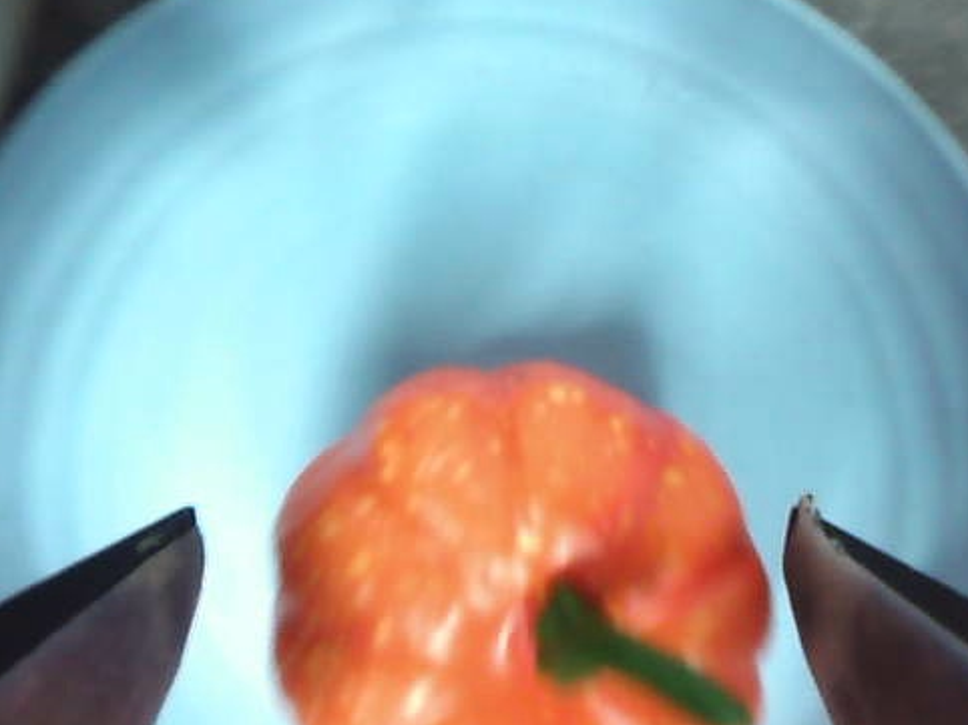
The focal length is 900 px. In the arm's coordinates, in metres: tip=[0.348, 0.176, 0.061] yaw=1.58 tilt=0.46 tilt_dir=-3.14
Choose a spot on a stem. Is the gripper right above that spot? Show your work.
Stem: at (581, 641)
Spot straight below the gripper: (495, 531)
Offset right in the picture ≈ 0.011 m
Offset up in the picture ≈ -0.012 m
Picture right, in the arm's axes = (cos(yaw), sin(yaw)) = (cos(1.58), sin(1.58)) = (-0.009, 1.000)
Picture up, in the arm's axes = (-sin(yaw), cos(yaw)) = (-1.000, -0.009)
Move = offset right × picture right + offset up × picture up = 0.011 × (-0.009, 1.000) + (-0.012) × (-1.000, -0.009) = (0.012, 0.011) m
New position = tip + move = (0.348, 0.176) + (0.012, 0.011) = (0.360, 0.187) m
Length of the move = √(0.012² + 0.011²) = 0.016 m
Lined up (within 0.02 m)? 0.016 < 0.02, so yes
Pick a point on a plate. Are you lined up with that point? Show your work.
Plate: at (402, 143)
Spot straight below the gripper: (495, 531)
Offset right in the picture ≈ -0.019 m
Offset up in the picture ≈ 0.071 m
Picture right, in the arm's axes = (cos(yaw), sin(yaw)) = (cos(1.58), sin(1.58)) = (-0.009, 1.000)
Picture up, in the arm's axes = (-sin(yaw), cos(yaw)) = (-1.000, -0.009)
Move = offset right × picture right + offset up × picture up = -0.019 × (-0.009, 1.000) + 0.071 × (-1.000, -0.009) = (-0.071, -0.020) m
New position = tip + move = (0.348, 0.176) + (-0.071, -0.020) = (0.277, 0.156) m
Length of the move = √((-0.071)² + (-0.020)²) = 0.074 m
Lined up (within 0.02 m)? 0.074 ≥ 0.02, so no
